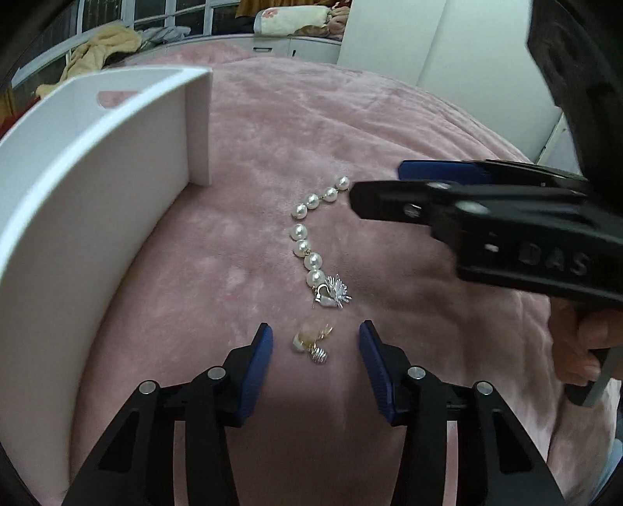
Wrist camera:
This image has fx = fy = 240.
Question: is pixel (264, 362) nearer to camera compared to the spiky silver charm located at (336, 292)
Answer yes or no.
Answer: Yes

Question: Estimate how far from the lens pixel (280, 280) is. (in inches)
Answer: Approximately 5.4 inches

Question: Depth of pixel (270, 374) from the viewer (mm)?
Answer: Approximately 109 millimetres

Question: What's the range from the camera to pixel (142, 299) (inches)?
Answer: Approximately 4.4 inches

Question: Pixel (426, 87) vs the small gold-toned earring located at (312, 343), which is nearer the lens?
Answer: The small gold-toned earring located at (312, 343)

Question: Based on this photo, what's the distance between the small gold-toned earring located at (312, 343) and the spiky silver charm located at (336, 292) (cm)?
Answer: Approximately 3.4 centimetres

